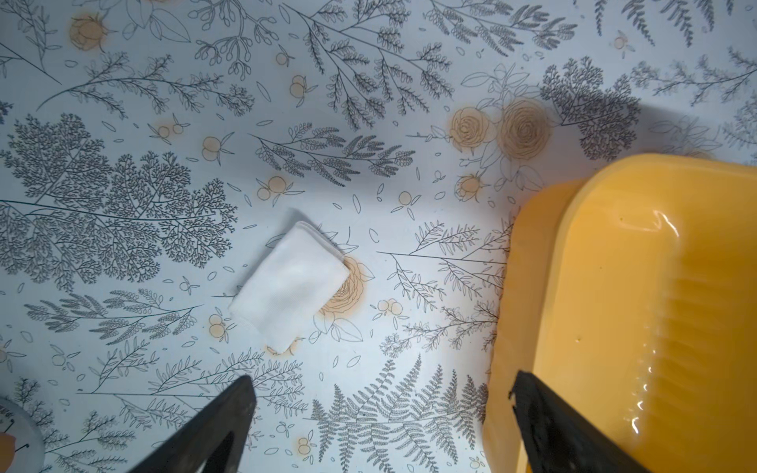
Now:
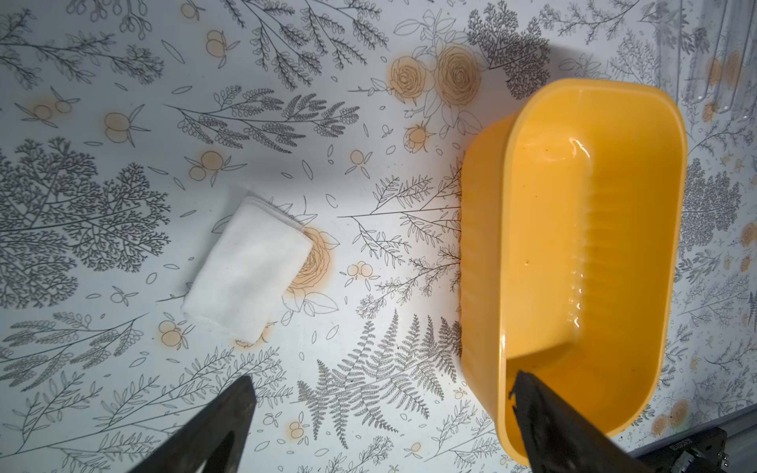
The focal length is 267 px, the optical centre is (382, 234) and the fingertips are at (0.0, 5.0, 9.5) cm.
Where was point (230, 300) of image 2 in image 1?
[269, 309]
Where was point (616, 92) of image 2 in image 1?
[719, 173]
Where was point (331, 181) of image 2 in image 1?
[377, 217]
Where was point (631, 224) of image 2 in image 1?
[728, 328]
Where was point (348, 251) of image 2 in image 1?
[381, 286]
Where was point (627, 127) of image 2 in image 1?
[734, 211]
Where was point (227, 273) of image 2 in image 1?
[271, 284]
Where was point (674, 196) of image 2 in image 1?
out of view
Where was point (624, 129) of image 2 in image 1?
[730, 212]
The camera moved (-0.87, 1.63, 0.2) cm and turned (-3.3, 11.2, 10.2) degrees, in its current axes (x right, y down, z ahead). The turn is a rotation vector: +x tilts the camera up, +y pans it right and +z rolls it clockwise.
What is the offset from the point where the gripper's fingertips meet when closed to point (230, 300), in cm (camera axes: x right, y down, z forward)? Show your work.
Match in image 1: (269, 309)
Lens distortion: small
Without the rotation = (269, 309) rotated by (3.3, -11.2, -10.2) degrees = (220, 325)
Disparity in y = 325 − 300 = 25 px
Pixels from centre = 325 − 234 = 91 px
Depth = (focal length × move down − pixels from centre × move ahead) ÷ disparity = (267 × 1.63 − 91 × 0.2) ÷ 25 = (435.21 − 18.2) ÷ 25 = 417.01 ÷ 25 = 16.7 cm
Right of the camera ≈ -9.5 cm
Down from the camera ≈ 3.8 cm
Offset = (right, down, depth) − fingertips = (-9.5, 3.8, 16.7) − (0.0, 5.0, 9.5) = (-9.5, -1.2, 7.2) cm
Is that point where the fingertips would close? no
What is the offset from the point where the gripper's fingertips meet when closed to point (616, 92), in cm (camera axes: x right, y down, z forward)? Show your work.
Match in image 1: (719, 173)
Lens distortion: small, but non-square pixels can throw off triangulation
Estimated depth ≈ 16.6 cm
Right of the camera ≈ 14.6 cm
Down from the camera ≈ -8.4 cm
Offset = (right, down, depth) − fingertips = (14.6, -8.4, 16.6) − (0.0, 5.0, 9.5) = (14.6, -13.4, 7.1) cm
Is that point where the fingertips would close? no
